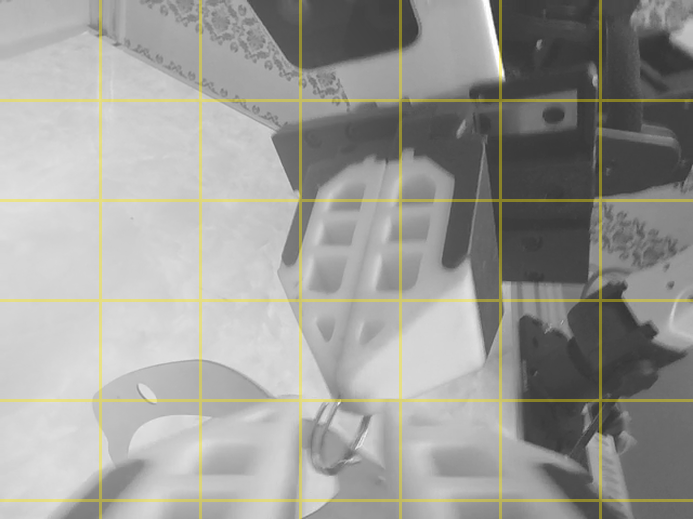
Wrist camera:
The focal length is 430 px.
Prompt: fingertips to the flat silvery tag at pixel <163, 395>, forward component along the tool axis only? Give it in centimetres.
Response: About 17.8 centimeters.

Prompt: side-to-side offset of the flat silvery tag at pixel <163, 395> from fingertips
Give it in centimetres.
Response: 13.8 centimeters left.

